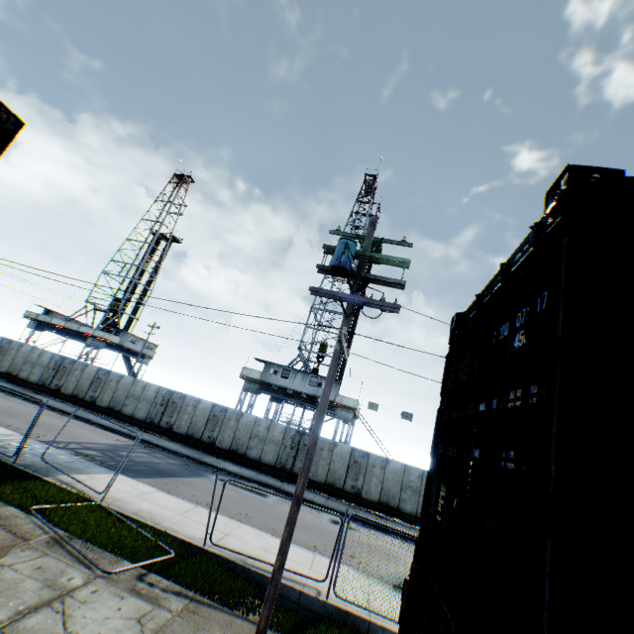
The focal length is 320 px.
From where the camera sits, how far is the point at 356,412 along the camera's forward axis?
91.0 feet

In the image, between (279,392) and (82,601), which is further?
(279,392)

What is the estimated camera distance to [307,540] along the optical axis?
12.8 meters

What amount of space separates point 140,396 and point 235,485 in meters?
12.9

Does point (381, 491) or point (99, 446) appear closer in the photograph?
point (99, 446)

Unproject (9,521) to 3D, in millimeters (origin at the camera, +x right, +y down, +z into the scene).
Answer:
(-7402, 4923, 7629)

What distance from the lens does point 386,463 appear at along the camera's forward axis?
2150 centimetres

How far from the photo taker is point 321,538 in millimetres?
13523

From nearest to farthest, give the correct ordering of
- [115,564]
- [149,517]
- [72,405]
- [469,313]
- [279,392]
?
[469,313] → [115,564] → [149,517] → [72,405] → [279,392]

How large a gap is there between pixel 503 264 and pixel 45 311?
55.5 metres

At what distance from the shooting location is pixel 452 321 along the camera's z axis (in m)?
4.16

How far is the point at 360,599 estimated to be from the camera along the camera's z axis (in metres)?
8.99

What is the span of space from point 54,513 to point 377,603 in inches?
365

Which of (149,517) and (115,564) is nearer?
(115,564)

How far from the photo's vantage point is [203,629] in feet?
20.0

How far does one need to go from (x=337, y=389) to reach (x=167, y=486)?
15.9 metres

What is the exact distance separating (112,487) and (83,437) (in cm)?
864

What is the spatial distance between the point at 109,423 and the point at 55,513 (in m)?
16.5

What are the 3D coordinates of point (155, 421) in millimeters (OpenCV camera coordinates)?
(-12598, 8129, 24656)

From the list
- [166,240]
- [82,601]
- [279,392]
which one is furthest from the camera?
[166,240]

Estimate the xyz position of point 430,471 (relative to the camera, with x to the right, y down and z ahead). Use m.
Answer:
(1.29, 1.75, 3.60)

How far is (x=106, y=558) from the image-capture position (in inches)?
290

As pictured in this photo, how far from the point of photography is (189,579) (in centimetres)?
770
